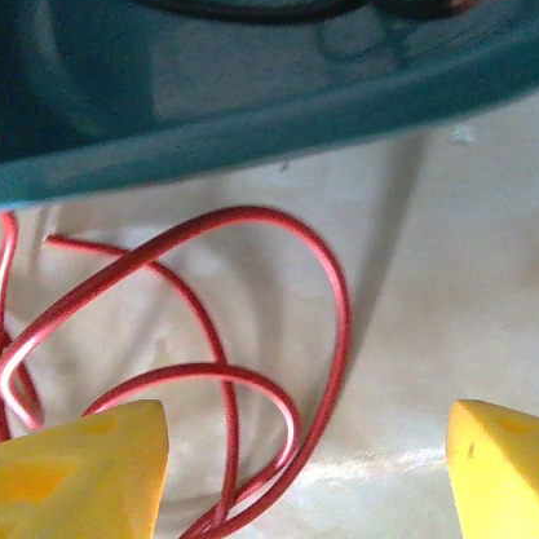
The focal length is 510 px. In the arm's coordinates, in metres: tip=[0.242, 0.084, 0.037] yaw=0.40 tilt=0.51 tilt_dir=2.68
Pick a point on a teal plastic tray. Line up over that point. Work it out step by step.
Teal plastic tray: pixel (40, 87)
Spot straight below the gripper: (347, 376)
Gap right in the image ≈ -0.080 m
Gap up in the image ≈ 0.071 m
Image right, in the arm's axes = (cos(yaw), sin(yaw)) = (cos(0.40), sin(0.40)) = (0.921, 0.389)
Image up, in the arm's axes = (-sin(yaw), cos(yaw)) = (-0.389, 0.921)
Move = gap right × image right + gap up × image up = -0.080 × (0.921, 0.389) + 0.071 × (-0.389, 0.921) = (-0.101, 0.034) m
New position = tip + move = (0.242, 0.084) + (-0.101, 0.034) = (0.141, 0.118) m
Distance to move = √((-0.101)² + 0.034²) = 0.107 m
Already lined up (within 0.02 m)? 0.107 ≥ 0.02, so no
